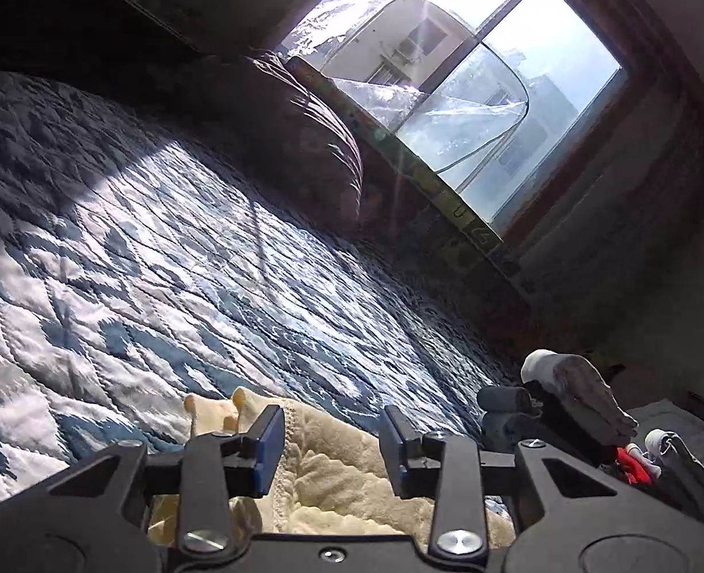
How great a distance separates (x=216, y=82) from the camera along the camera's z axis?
42.41 inches

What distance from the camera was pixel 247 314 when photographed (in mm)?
409

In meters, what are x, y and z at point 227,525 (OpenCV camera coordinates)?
(-0.020, 0.039, 0.061)

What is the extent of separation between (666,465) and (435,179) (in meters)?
1.446

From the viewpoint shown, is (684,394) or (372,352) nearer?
(372,352)

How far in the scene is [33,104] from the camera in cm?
39.2

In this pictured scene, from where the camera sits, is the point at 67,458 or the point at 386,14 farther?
the point at 386,14

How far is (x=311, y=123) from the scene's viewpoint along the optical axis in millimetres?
1189

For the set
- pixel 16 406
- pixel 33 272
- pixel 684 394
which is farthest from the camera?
pixel 684 394

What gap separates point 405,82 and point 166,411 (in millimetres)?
1829

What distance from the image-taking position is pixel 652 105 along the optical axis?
1.662m

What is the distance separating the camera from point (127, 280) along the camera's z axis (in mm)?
289

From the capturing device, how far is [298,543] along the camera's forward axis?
0.059m

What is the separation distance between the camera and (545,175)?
6.119ft

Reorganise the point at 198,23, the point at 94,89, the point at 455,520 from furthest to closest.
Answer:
the point at 198,23, the point at 94,89, the point at 455,520

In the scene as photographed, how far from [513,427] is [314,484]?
47.9 centimetres

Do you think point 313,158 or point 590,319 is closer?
point 313,158

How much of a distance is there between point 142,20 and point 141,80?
0.230m

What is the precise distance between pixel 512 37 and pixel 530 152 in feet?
1.903

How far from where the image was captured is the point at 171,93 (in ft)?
3.518

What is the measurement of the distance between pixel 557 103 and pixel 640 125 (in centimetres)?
46.2

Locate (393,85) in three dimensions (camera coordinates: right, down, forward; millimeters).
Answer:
(186, -867, 1713)

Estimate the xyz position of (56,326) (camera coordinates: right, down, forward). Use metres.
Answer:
(-0.163, 0.019, 0.197)
